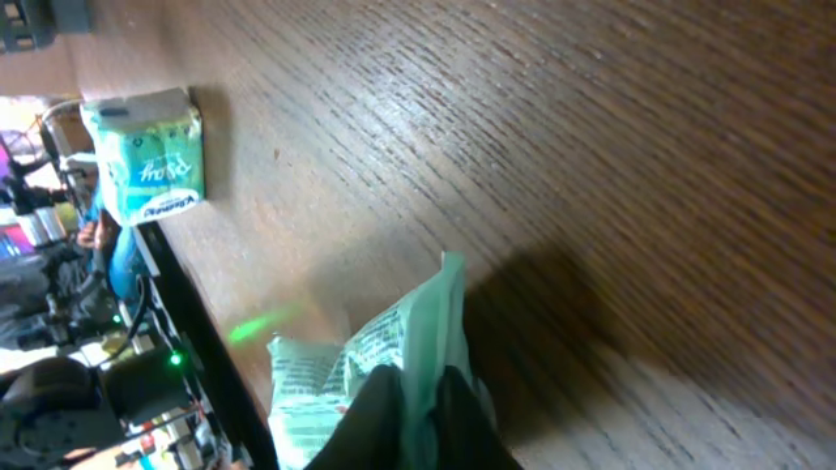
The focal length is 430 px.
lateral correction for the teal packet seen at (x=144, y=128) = Left.
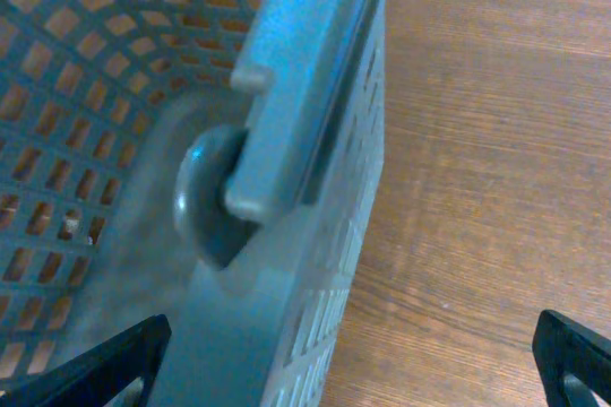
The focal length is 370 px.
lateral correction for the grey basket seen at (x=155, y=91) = Left.
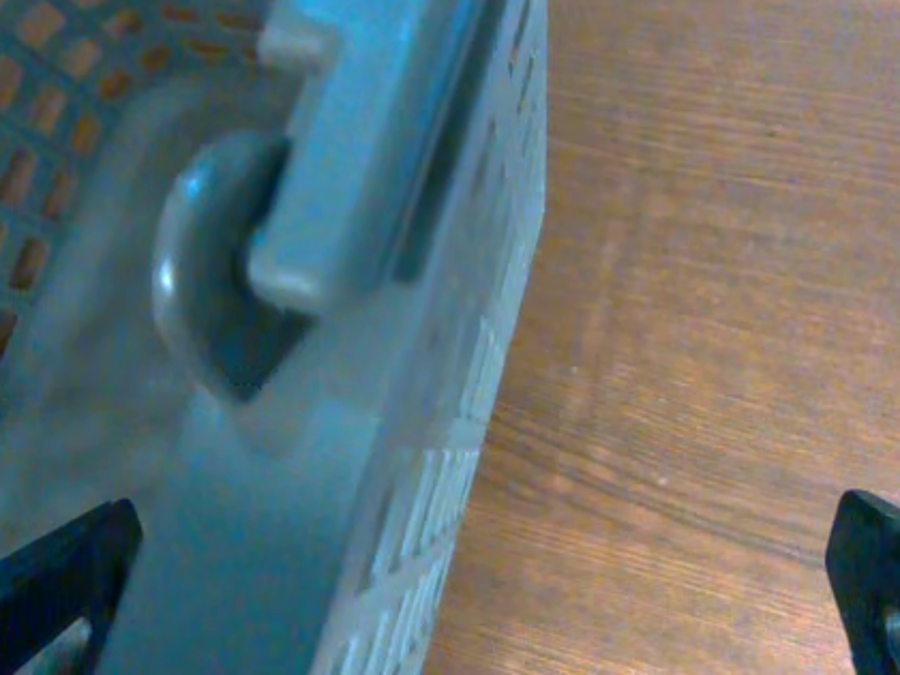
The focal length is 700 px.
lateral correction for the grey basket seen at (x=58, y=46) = Left.
